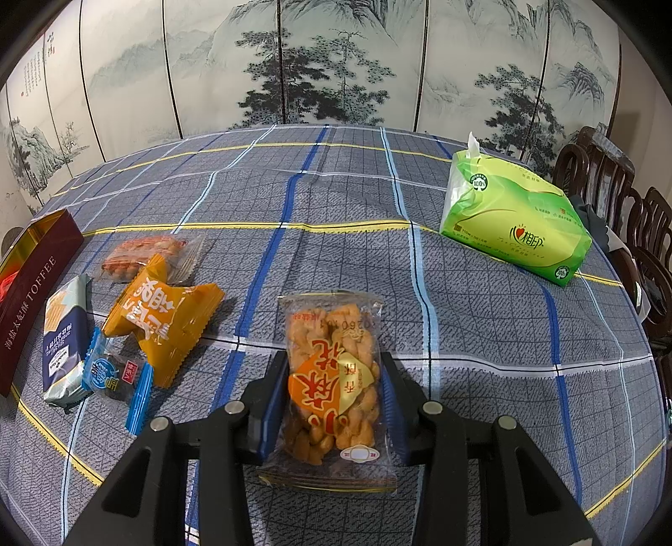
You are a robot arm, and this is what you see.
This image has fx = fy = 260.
### Looking at this photo, what's the depth of the desk at pixel [336, 201]? [inches]
about 8.2in

### Depth of the point at [216, 425] from the viewer? [inches]
about 2.6in

### which one closer to camera, the point at [428, 88] or the green tissue pack at pixel [514, 219]?
the green tissue pack at pixel [514, 219]

### I'd like the distance from the camera to the point at [423, 343]. [inches]
about 5.2in

### Is the point at [129, 319] or the point at [232, 303] the nearer one?
the point at [129, 319]

### Tell me the distance between the camera and the point at [407, 491]. [inches]
about 3.4in

### Please report the distance between the lens and the point at [183, 428]. [inches]
about 2.6in

